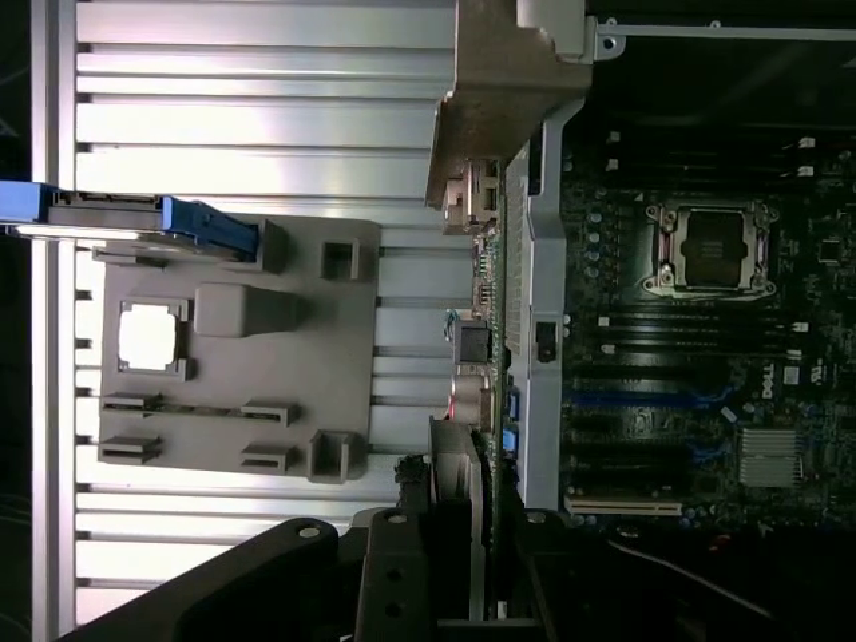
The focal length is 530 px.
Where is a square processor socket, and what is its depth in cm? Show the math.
Position in the image: (712, 244)
Opposite edges: (655, 249), (769, 251)
Apparent size = sqrt((769 - 655)^2 + (251 - 249)^2) = 114 px
Actual size: about 8.7 cm
Distance = focal length * actual size / apparent size = 530 * 8.7 / 114 = 40.4 cm
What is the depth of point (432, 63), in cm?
41.3
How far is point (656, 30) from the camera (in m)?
0.250
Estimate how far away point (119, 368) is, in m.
0.409
